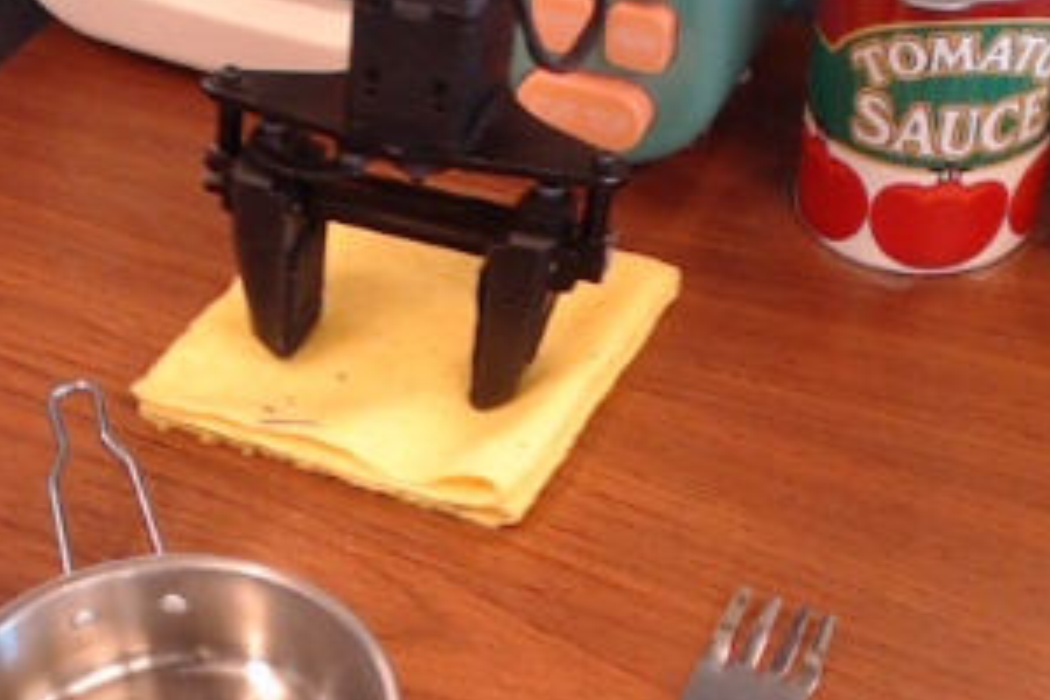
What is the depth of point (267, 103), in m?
0.503
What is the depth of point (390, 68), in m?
0.485
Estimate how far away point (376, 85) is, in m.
0.488
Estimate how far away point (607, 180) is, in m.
0.492
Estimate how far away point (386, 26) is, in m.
0.479
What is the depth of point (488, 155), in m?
0.492
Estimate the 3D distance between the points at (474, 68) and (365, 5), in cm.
2.8
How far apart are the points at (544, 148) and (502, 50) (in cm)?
3.0
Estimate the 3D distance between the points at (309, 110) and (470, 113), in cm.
3.8
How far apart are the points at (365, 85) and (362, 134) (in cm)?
1.2
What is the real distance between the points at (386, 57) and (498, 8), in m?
0.031
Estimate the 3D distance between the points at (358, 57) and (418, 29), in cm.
1.7
